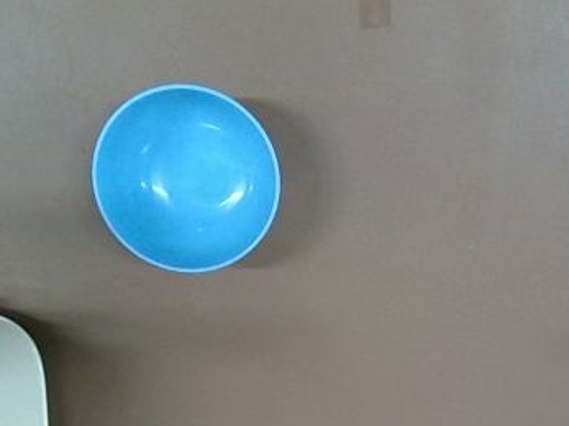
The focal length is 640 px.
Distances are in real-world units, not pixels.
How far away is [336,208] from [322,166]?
0.118 feet

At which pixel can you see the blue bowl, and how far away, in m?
[187,177], 0.512 m

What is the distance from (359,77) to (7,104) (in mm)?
276

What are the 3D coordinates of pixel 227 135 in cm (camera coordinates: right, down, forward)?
(-4.2, -5.8, 50.1)

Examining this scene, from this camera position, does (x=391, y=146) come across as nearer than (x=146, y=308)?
Yes

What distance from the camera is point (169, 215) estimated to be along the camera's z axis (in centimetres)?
51.0

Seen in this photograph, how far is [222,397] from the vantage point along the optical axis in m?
0.551

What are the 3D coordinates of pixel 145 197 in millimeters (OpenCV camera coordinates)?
(-106, -11, 507)

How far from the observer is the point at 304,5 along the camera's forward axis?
1.631ft

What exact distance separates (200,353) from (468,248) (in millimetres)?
243

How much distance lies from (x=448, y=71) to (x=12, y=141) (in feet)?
1.140

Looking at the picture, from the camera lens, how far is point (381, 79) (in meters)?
0.499

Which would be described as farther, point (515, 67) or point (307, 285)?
point (307, 285)

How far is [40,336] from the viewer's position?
0.559 m

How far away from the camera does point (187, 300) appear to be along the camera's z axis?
54.2 cm

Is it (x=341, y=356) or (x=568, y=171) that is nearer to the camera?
(x=568, y=171)

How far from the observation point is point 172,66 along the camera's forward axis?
1.689ft

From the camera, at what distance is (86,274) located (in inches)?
21.54
